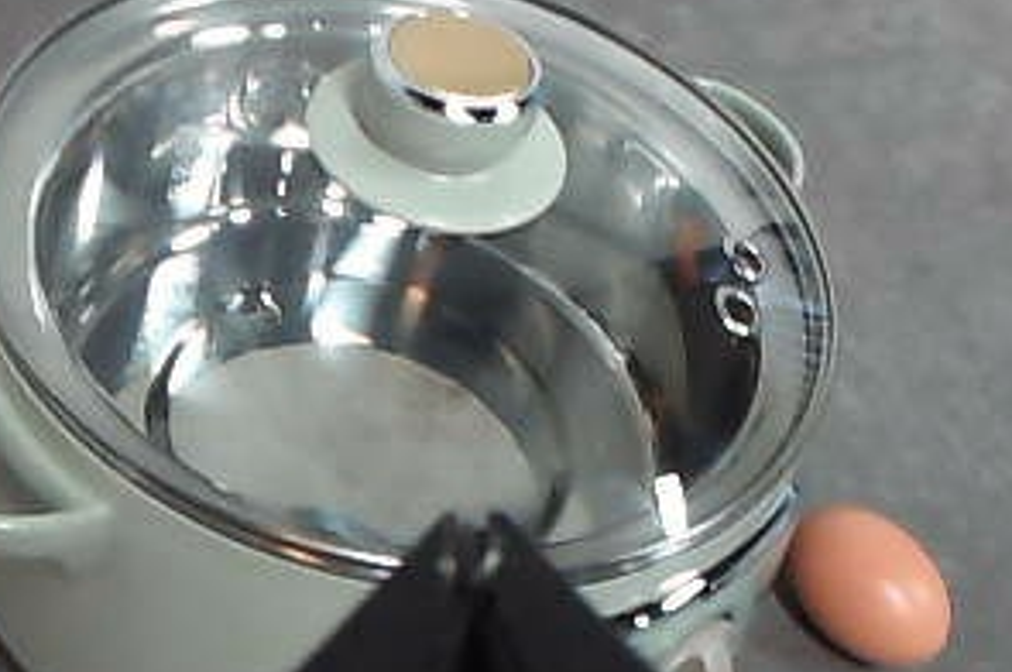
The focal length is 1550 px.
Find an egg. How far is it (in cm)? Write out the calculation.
Position in the image: (869, 584)
Opposite edges: (822, 633), (914, 541)
Apparent size = sqrt((914 - 822)^2 + (633 - 541)^2) = 130 px
Real size ≈ 4.3 cm
Depth = focal length * real size / apparent size = 1550 * 4.3 / 130 = 51.3 cm
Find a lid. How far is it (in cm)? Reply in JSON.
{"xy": [234, 258], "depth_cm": 50.1}
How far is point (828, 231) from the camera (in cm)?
68.7
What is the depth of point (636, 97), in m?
0.501
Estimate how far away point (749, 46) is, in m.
0.777
